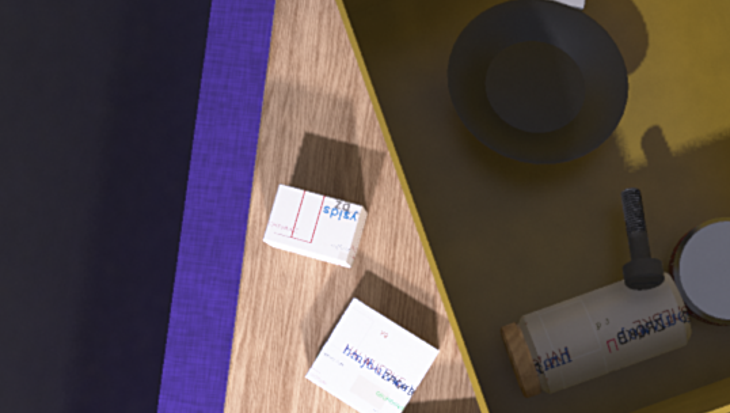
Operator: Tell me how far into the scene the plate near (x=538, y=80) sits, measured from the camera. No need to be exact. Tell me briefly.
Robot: The camera is 0.94 meters from the plate near (x=538, y=80).
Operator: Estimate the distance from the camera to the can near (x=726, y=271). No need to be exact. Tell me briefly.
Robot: 0.91 meters, roughly.
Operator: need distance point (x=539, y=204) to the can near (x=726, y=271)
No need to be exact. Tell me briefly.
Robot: 0.16 meters
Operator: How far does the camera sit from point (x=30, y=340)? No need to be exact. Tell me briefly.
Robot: Its depth is about 1.31 meters.
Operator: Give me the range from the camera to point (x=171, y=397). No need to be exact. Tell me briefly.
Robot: Roughly 1.86 meters from the viewpoint.
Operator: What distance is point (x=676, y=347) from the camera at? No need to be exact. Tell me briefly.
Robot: About 0.90 meters.
